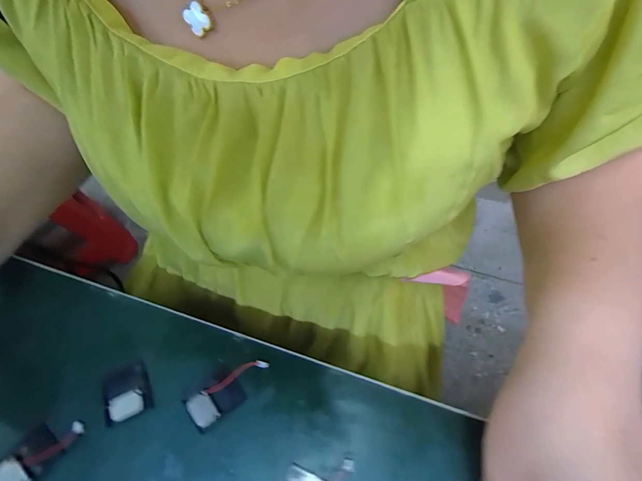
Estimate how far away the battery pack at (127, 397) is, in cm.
19.3
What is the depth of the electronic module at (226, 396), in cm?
19.3
